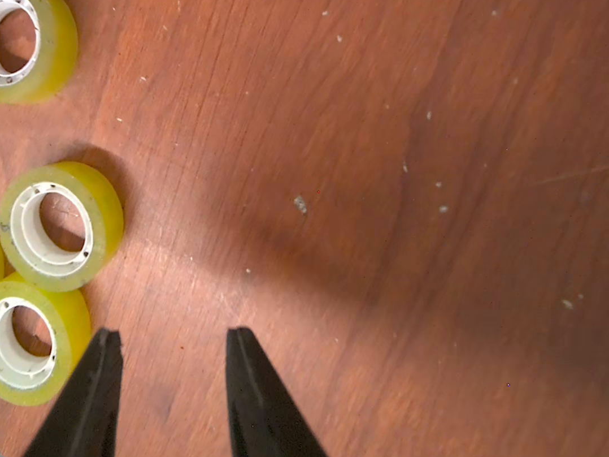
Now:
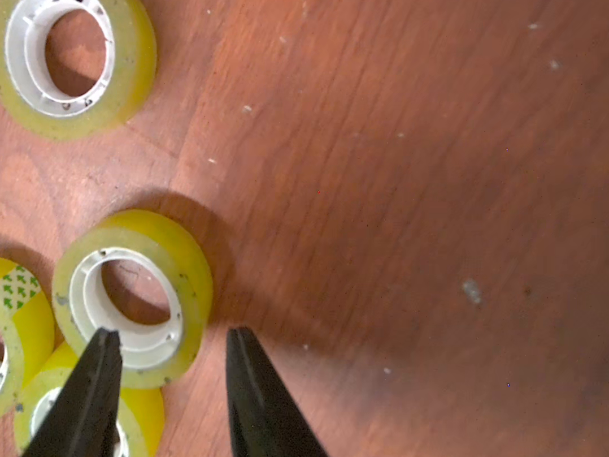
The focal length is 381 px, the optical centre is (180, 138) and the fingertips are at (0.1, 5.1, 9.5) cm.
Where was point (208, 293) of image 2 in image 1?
[119, 220]
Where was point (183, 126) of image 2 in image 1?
[98, 95]
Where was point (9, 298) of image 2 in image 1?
out of view
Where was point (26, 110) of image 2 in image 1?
out of view
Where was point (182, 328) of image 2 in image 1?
[95, 244]
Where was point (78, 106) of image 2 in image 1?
[17, 78]
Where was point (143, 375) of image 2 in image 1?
[65, 281]
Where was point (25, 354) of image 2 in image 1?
out of view
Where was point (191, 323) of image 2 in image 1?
[107, 241]
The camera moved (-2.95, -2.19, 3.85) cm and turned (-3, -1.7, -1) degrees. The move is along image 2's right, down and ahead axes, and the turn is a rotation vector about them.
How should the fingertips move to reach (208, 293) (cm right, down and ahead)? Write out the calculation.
Match in image 1: (119, 220)
Lens distortion: small
With the camera's turn undone = (119, 220) rotated by (3, 1.7, 1) degrees = (130, 198)
Disparity in y = 198 − 293 = -95 px
Pixels from centre = 198 − 138 = 60 px
Depth = (focal length × move down − pixels from centre × move ahead) / disparity = (381 × (-2.19) − 60 × 3.85) / (-95) = (-834.39 − 231) / (-95) = -1065.39 / (-95) = 11.2 cm
Right of the camera ≈ 0.8 cm
Down from the camera ≈ 4.2 cm
From the fingertips = (right, down, depth) − fingertips = (0.8, 4.2, 11.2) − (0.1, 5.1, 9.5) = (0.7, -0.9, 1.7) cm
If I closed now, would that point be between the fingertips? no
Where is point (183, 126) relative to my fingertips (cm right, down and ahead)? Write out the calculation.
Match in image 1: (98, 95)
Lens distortion: small
With the camera's turn undone = (98, 95) rotated by (3, 1.7, 1) degrees = (110, 74)
Disparity in x = 110 − 183 = -73 px
Pixels from centre = 110 − 180 = -70 px
Depth = (focal length × move right − pixels from centre × move ahead) / disparity = (381 × (-2.95) − (-70) × 3.85) / (-73) = (-1123.95 − (-269.5)) / (-73) = -854.45 / (-73) = 11.7 cm
Right of the camera = (x − centre x) × depth / focal length = (183 − 180) × 11.7 / 381 = 0.1 cm
Down from the camera = (y − centre y) × depth / focal length = (126 − 138) × 11.7 / 381 = -0.4 cm
From the fingertips = (right, down, depth) − fingertips = (0.1, -0.4, 11.7) − (0.1, 5.1, 9.5) = (0.0, -5.5, 2.2) cm
If I closed now, would that point be between the fingertips? no
